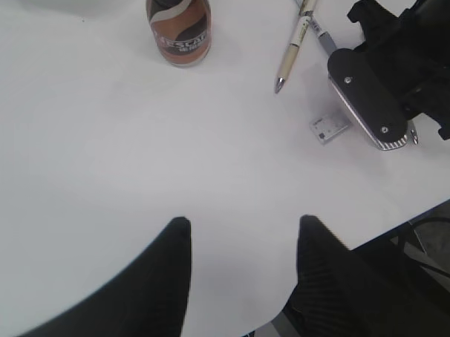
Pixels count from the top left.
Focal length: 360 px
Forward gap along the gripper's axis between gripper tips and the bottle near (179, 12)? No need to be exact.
about 22 centimeters

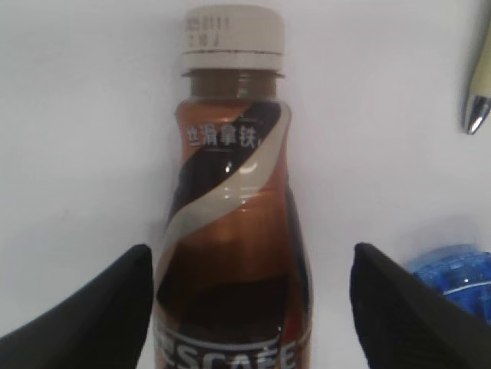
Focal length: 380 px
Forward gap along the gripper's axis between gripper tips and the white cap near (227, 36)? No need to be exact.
about 1 centimeter

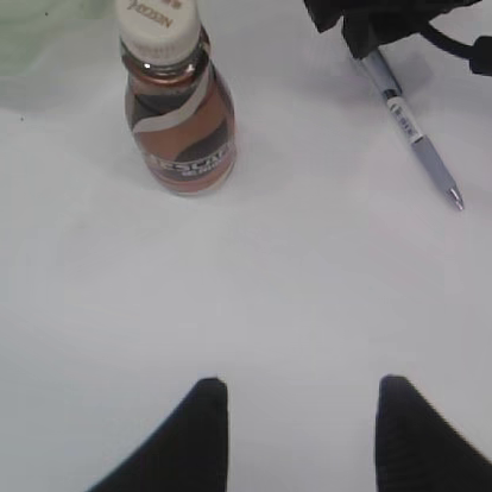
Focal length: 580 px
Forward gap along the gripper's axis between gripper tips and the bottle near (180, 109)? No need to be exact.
about 18 centimeters

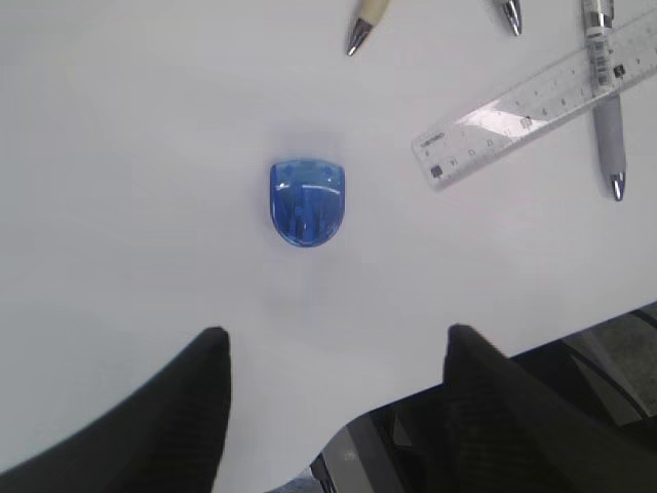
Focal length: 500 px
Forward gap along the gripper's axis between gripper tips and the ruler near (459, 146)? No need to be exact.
about 16 centimeters

